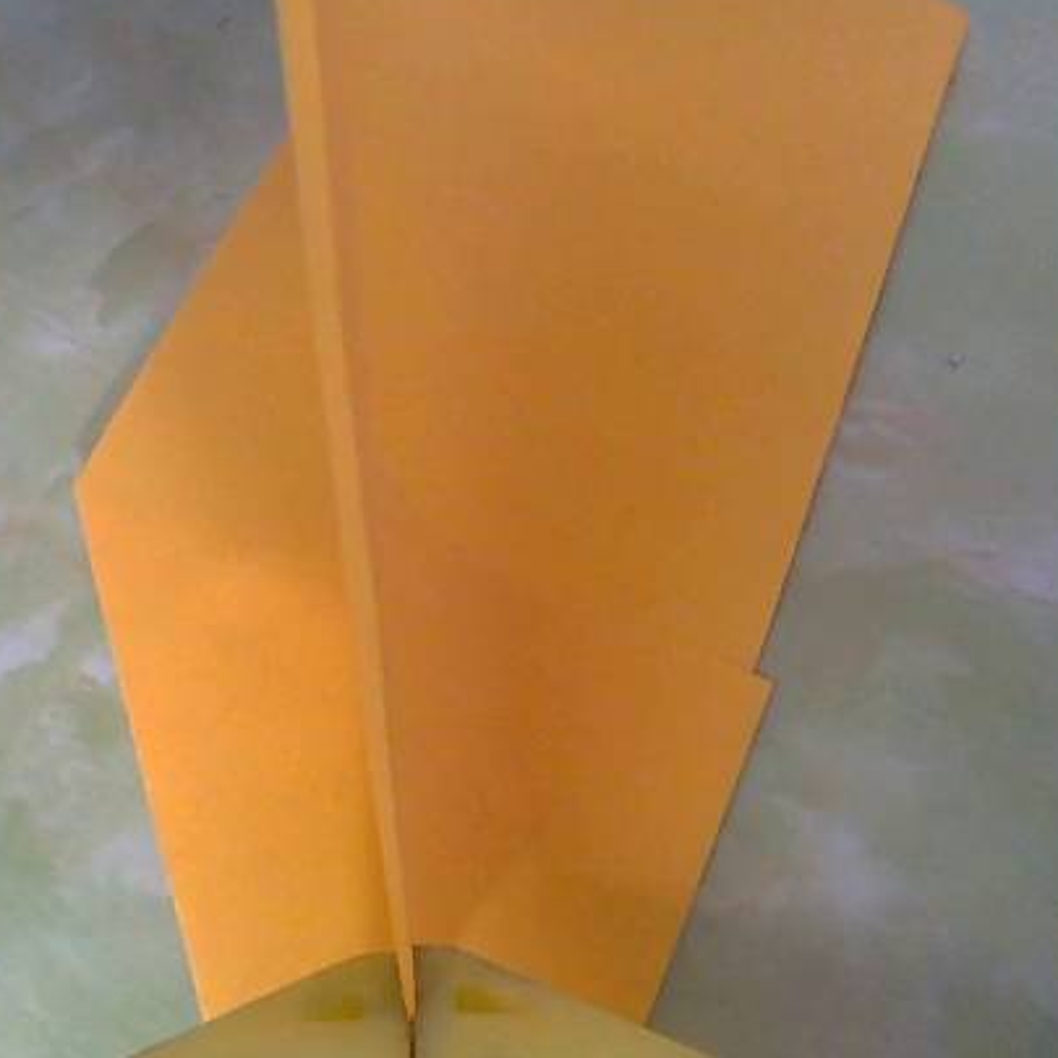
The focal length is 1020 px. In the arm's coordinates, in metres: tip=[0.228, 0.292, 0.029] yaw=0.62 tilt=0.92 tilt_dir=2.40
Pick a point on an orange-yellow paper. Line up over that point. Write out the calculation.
Orange-yellow paper: at (602, 210)
Going straight down, the gripper lands at: (454, 1017)
Error right in the picture ~ 0.027 m
Error up in the picture ~ 0.102 m
Picture right, in the arm's axes = (cos(yaw), sin(yaw)) = (cos(0.62), sin(0.62)) = (0.814, 0.581)
Picture up, in the arm's axes = (-sin(yaw), cos(yaw)) = (-0.581, 0.814)
Move = error right * picture right + error up * picture up = 0.027 * (0.814, 0.581) + 0.102 * (-0.581, 0.814) = (-0.037, 0.099) m
New position = tip + move = (0.228, 0.292) + (-0.037, 0.099) = (0.191, 0.391) m
Length of the move = sqrt((-0.037)**2 + 0.099**2) = 0.106 m
Lined up already (within 0.02 m)? 0.106 >= 0.02, so no
